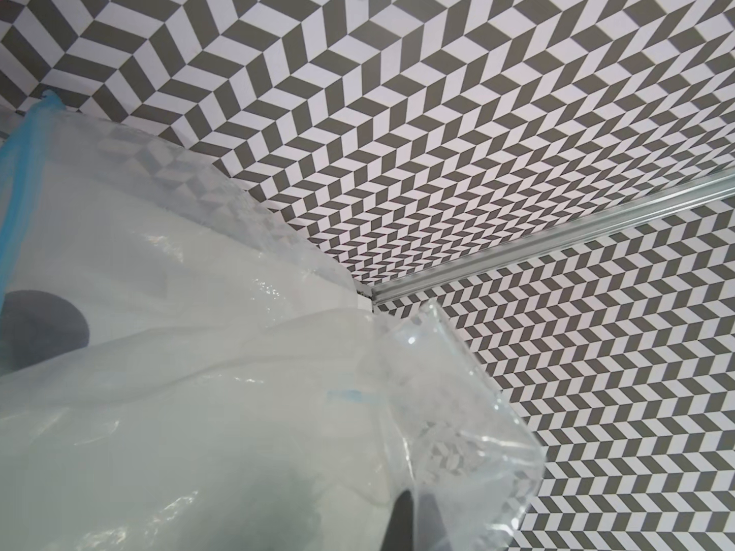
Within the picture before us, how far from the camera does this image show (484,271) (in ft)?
2.178

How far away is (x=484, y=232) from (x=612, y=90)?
28.3cm

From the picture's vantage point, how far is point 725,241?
48.4 cm

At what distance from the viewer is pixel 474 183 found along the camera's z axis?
470 millimetres

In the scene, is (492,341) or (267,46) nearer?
(267,46)

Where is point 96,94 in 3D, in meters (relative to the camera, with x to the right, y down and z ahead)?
(-0.222, -0.138, 0.313)

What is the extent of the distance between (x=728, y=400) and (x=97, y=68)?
2.672 ft

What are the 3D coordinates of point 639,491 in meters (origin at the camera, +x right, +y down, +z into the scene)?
(0.422, 0.314, 0.473)

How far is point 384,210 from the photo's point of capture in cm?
50.7

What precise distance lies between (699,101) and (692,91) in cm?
2.7

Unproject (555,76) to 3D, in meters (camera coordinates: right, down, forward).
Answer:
(0.180, -0.176, 0.325)

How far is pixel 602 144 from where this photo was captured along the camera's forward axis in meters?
0.416

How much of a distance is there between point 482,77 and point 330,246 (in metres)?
0.342

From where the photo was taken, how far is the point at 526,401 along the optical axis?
0.585 metres

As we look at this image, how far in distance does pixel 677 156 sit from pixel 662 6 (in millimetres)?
262

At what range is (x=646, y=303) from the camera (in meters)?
0.520

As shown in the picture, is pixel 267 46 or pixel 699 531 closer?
pixel 267 46

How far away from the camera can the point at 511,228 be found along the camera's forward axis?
0.594m

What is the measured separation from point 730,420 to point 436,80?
0.597 m

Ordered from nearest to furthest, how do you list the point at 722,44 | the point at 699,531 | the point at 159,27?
the point at 159,27 < the point at 722,44 < the point at 699,531

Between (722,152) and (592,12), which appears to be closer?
(592,12)

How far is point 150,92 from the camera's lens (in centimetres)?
31.5

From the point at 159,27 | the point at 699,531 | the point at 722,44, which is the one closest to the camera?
the point at 159,27
